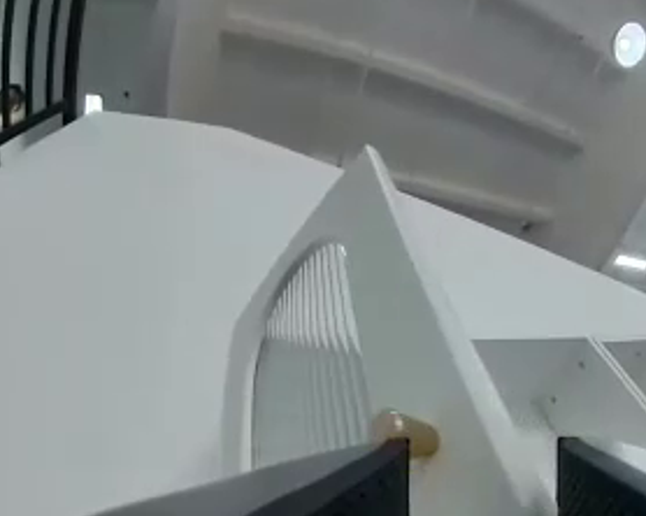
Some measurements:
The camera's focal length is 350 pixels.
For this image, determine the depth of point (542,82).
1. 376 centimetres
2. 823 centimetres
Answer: 1
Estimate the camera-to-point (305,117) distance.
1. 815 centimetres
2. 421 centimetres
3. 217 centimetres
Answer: 2
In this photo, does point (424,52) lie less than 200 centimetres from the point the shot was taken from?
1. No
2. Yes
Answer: 1
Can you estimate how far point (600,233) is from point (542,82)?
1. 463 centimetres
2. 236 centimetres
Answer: 2
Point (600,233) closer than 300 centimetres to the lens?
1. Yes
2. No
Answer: 2
